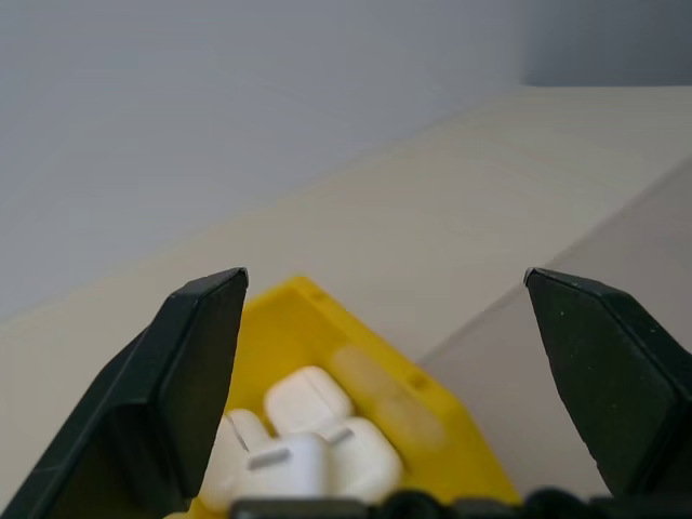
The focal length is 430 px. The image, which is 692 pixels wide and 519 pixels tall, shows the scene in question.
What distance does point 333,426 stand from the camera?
0.699 feet

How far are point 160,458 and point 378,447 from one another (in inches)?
6.02

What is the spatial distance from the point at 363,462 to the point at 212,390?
139mm

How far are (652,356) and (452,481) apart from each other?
0.124 meters

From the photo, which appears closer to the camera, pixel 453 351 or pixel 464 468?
pixel 464 468

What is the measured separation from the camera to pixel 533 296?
10.0 centimetres

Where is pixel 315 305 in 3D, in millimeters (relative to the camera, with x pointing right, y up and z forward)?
(-16, -23, 224)

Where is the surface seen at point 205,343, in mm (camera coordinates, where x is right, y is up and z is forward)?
(-24, -14, 74)

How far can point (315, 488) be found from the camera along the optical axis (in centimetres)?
18.9

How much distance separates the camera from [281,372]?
25.7 centimetres

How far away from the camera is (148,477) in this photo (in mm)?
63

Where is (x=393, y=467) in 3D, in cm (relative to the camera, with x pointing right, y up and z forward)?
(2.1, -9.3, 19.1)

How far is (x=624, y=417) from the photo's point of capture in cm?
6.8

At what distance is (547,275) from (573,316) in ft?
0.040

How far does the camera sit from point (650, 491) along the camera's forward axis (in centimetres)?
6.4

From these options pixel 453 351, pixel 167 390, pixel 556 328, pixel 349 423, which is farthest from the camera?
pixel 453 351

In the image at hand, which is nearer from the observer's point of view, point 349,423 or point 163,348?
point 163,348

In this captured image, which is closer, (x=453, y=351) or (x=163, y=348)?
(x=163, y=348)

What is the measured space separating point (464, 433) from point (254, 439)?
4.81 inches

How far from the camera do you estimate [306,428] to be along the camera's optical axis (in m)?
0.218

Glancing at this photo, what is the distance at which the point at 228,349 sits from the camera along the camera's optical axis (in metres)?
0.089

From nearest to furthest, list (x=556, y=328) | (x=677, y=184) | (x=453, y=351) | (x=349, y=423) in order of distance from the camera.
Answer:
(x=556, y=328) < (x=349, y=423) < (x=453, y=351) < (x=677, y=184)

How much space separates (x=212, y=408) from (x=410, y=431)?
0.406ft
